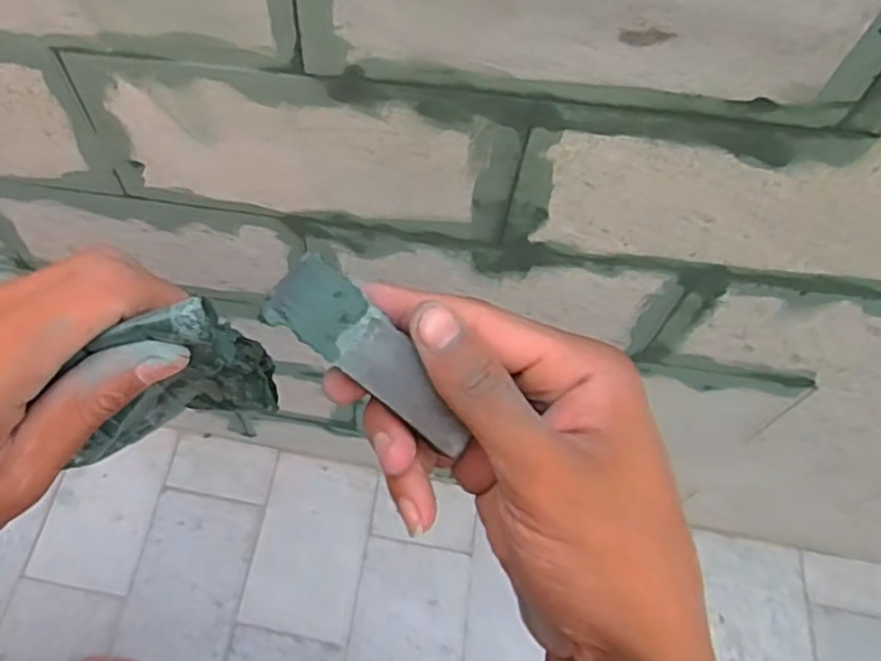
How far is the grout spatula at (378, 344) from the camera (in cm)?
21.7
